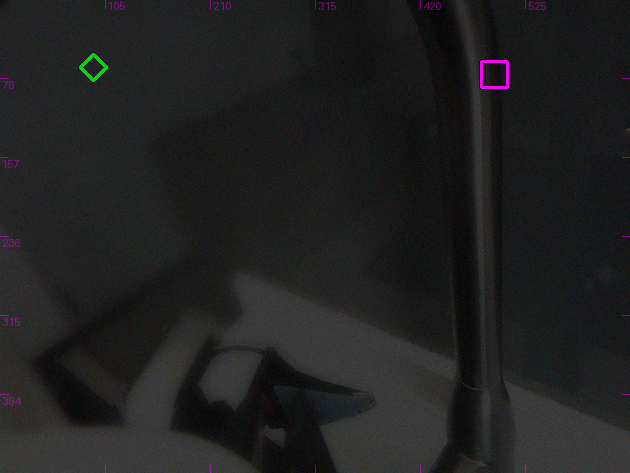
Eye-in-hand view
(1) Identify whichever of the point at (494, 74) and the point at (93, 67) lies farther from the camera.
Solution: point at (93, 67)
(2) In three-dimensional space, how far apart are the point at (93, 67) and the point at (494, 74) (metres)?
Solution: 0.496
